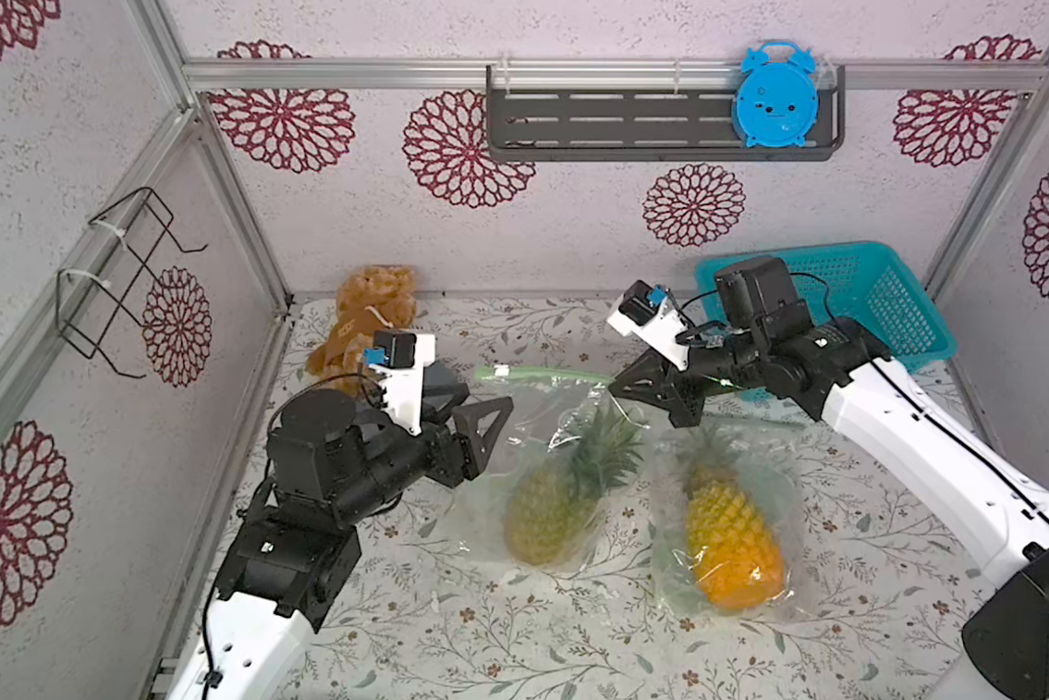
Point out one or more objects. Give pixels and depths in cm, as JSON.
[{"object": "blue alarm clock", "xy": [775, 100], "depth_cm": 90.2}]
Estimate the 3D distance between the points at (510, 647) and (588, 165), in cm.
71.2
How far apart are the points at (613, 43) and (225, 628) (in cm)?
82.3
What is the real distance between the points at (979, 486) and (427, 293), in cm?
99.9
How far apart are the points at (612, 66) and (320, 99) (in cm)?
42.2
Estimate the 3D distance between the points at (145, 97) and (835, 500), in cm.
108.4
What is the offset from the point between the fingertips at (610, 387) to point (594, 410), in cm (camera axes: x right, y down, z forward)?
-1.8, 2.4, -1.0
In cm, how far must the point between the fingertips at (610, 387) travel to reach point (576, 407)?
4.5
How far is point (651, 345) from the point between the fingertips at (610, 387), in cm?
10.5
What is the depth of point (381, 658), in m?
0.843
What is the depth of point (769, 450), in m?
1.035
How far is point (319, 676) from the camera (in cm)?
83.2
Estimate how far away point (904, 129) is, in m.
1.040
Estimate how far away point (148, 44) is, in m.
0.891
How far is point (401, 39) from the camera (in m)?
0.925
